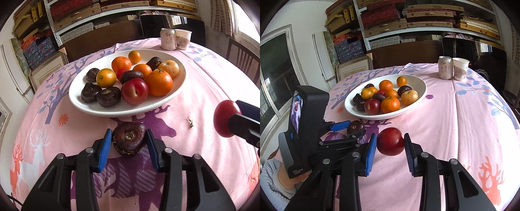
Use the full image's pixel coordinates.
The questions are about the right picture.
Along the viewing direction, how far away is the round dark-red plum at 390,141, in cm? Answer in JSON.
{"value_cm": 11.7}

Of the pink deer-print tablecloth at 463,122 and the white drink can at 444,67, which has the smaller depth? Answer in JSON.
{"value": "pink deer-print tablecloth"}

In this picture, how far from the camera is the point at 426,69, in cm? Answer in JSON.
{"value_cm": 45.9}

